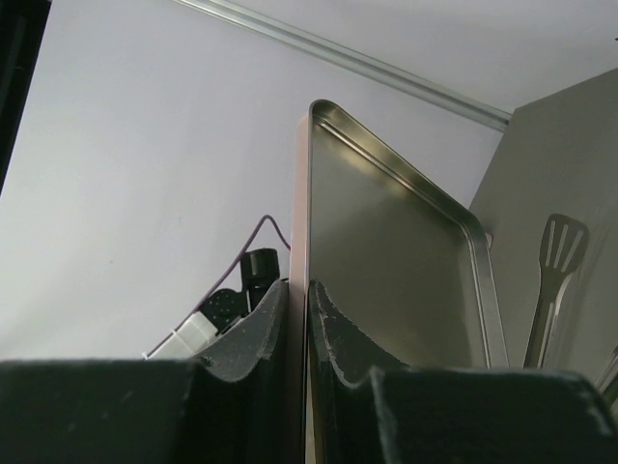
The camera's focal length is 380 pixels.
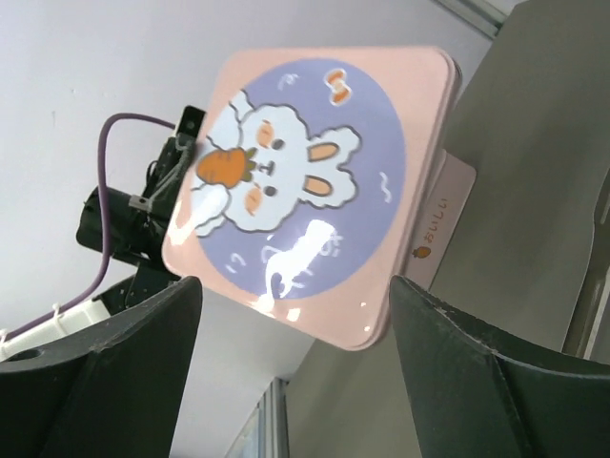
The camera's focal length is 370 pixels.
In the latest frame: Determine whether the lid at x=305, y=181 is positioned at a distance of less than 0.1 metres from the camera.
no
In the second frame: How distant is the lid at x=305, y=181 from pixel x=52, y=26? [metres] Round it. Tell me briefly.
Pixel x=52, y=26 and the lid at x=305, y=181 sit about 0.52 metres from each other.
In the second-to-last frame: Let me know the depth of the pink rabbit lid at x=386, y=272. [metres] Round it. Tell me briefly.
The depth of the pink rabbit lid at x=386, y=272 is 0.20 metres.
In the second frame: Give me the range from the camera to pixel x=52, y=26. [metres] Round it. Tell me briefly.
The camera sees pixel x=52, y=26 at a depth of 0.52 metres.
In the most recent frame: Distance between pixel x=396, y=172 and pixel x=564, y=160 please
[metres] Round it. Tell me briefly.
The distance from pixel x=396, y=172 to pixel x=564, y=160 is 0.20 metres.
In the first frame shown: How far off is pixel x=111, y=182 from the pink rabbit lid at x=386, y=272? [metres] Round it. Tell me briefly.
From the pink rabbit lid at x=386, y=272 to pixel x=111, y=182 it is 0.78 metres.
